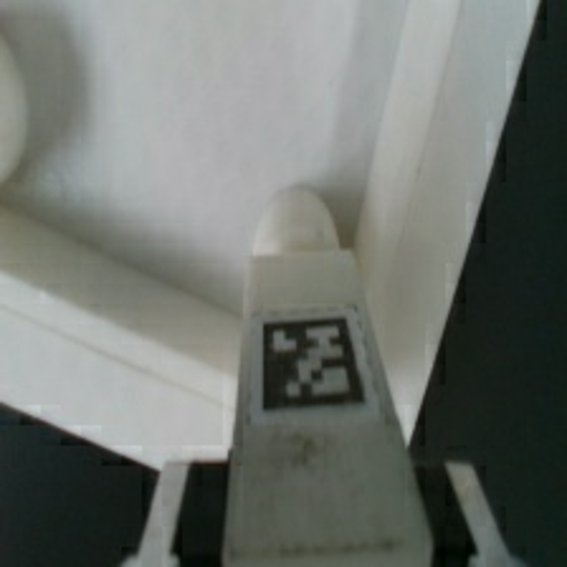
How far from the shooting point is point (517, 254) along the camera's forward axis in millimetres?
156

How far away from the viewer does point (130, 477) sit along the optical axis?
172mm

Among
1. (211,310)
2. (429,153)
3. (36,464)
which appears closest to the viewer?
(429,153)

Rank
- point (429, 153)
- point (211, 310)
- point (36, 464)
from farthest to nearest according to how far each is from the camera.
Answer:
point (36, 464), point (211, 310), point (429, 153)

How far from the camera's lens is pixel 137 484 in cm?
17.3

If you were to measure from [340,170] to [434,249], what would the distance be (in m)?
0.038

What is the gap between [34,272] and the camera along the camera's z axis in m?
0.127

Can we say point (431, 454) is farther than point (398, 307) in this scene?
Yes

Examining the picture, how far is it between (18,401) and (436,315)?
13.5 cm

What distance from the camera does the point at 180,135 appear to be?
14.0cm

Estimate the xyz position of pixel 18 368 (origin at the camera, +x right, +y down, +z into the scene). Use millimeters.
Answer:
(-85, 16, 127)

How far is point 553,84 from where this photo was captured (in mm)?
143

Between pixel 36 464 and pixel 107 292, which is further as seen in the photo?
pixel 36 464

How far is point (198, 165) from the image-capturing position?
142 millimetres

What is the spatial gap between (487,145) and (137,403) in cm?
11.7

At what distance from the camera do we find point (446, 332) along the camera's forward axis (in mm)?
162

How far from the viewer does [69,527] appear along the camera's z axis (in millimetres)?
177

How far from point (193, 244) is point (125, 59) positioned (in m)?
0.041

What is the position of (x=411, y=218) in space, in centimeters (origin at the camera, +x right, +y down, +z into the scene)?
(3.7, -1.0, 12.1)

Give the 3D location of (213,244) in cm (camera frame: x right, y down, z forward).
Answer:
(-2.7, -0.7, 14.7)

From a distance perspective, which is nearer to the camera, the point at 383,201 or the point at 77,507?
the point at 383,201

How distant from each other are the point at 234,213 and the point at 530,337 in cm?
12.3

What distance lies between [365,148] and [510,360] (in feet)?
0.269
